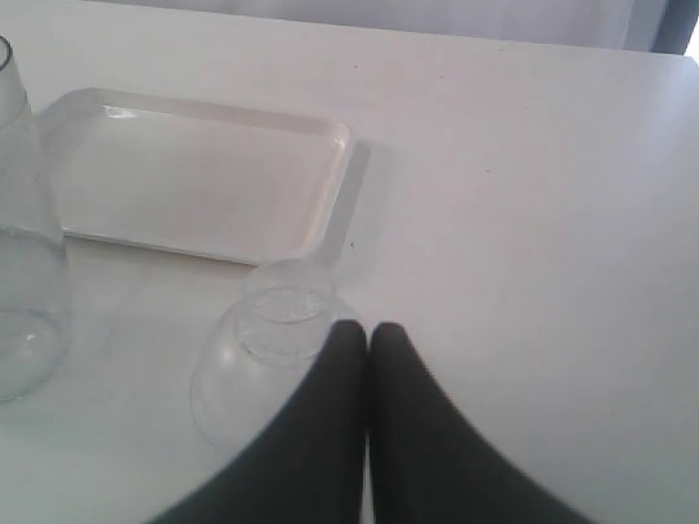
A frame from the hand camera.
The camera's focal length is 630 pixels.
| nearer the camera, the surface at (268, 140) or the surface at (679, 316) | surface at (679, 316) |
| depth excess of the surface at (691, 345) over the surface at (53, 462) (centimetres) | 6.5 |
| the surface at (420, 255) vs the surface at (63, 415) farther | surface at (420, 255) |
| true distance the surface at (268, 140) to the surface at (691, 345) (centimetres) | 32.6 |
